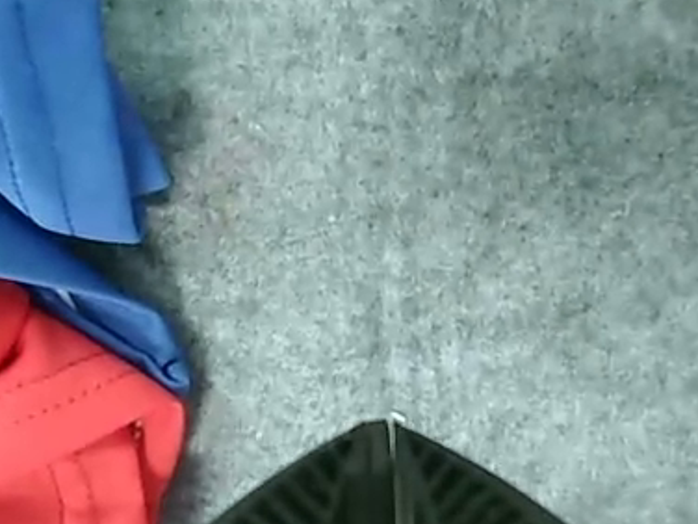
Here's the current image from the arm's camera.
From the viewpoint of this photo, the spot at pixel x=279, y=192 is 18 centimeters away.
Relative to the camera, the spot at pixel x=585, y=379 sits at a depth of 18 centimeters.
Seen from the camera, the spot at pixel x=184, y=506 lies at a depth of 20 centimeters.
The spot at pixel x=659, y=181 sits 17 centimeters from the camera.
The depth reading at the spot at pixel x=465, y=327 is 18 centimeters.
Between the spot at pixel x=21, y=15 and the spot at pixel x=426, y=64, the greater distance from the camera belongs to the spot at pixel x=426, y=64.
